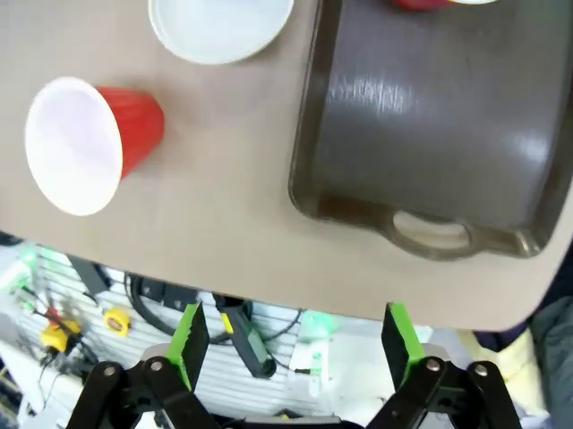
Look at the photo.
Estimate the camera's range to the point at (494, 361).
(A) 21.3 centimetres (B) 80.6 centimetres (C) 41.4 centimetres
B
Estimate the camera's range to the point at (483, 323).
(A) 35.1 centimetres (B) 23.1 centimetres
A
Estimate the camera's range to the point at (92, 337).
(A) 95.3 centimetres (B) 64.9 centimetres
B
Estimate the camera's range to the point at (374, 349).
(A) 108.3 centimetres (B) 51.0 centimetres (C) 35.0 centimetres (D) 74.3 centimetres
B
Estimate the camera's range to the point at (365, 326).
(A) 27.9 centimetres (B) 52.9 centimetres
B
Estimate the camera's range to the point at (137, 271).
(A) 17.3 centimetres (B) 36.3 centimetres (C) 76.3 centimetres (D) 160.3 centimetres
B
